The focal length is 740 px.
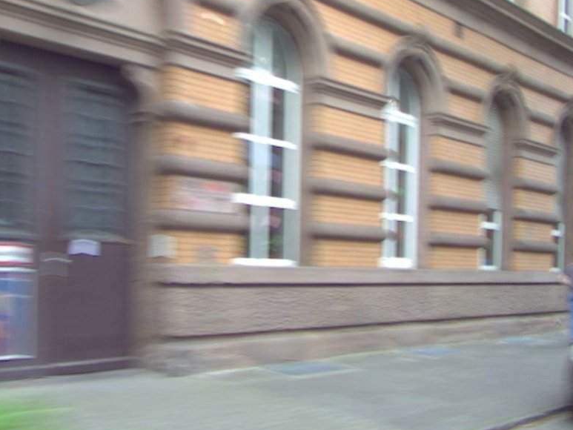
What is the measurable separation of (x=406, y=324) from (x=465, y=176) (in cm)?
301

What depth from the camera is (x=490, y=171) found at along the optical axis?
13.9 m

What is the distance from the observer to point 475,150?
13.7 meters

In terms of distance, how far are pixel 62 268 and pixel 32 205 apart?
736 millimetres

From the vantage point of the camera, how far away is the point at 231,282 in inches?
345

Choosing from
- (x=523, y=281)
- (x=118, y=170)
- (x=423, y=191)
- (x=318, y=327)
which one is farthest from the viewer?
(x=523, y=281)

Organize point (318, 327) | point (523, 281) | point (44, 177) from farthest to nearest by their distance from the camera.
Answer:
point (523, 281) > point (318, 327) > point (44, 177)

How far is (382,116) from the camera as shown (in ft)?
37.4

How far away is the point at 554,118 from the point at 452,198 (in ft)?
15.0

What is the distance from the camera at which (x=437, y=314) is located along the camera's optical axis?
12527 mm

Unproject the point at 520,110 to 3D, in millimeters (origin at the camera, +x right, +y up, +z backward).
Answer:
(4317, 1858, -15285)

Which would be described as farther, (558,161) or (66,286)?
(558,161)

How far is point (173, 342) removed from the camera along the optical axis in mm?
7962

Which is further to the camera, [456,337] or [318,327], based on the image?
[456,337]

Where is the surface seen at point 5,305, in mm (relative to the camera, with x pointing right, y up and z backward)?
(-2775, -857, -6931)

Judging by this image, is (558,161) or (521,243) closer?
(521,243)

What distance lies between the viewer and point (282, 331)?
31.1ft

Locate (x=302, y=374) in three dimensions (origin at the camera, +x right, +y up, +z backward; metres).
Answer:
(0.17, -1.74, -8.43)

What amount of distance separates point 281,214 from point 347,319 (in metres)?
1.68

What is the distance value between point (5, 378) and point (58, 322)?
833 millimetres

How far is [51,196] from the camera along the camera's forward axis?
7.38 meters

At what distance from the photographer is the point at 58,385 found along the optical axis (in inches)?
264

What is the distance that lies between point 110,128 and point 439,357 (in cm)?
546
